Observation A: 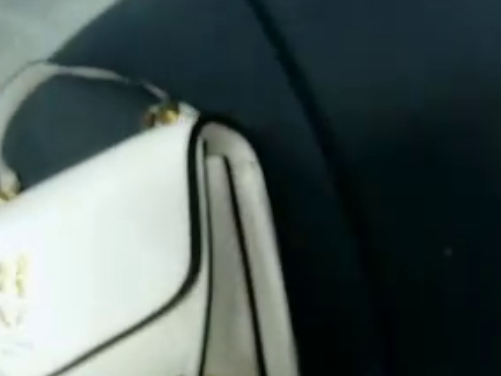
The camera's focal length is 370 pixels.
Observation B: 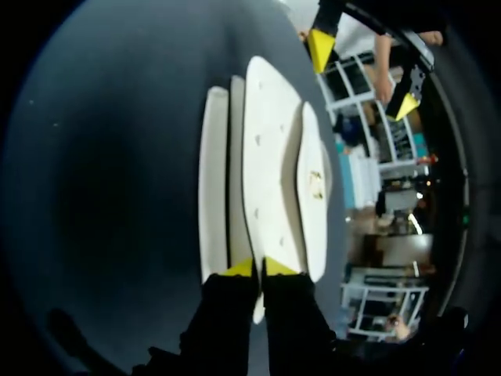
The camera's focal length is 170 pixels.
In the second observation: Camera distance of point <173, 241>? Around 0.109 m.
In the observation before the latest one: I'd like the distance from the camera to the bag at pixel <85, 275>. About 0.123 m from the camera.
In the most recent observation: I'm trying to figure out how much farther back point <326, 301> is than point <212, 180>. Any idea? Point <326, 301> is 0.174 m farther back.
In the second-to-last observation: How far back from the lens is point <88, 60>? Close to 0.219 m.
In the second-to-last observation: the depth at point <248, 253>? About 0.124 m.
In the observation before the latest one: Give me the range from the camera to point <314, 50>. About 0.162 m from the camera.
